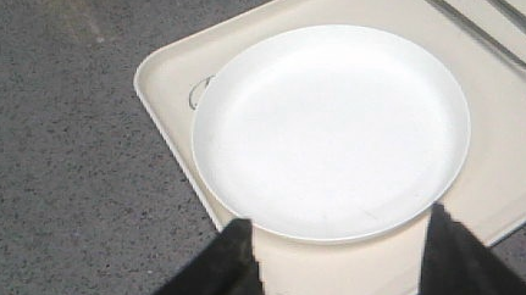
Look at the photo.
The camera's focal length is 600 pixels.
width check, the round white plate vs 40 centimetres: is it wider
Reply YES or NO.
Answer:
NO
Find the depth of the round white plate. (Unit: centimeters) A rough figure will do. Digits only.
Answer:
41
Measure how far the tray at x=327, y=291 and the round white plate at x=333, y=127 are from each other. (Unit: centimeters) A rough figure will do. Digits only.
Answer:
12
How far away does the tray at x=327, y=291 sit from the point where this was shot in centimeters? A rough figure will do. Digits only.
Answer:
34
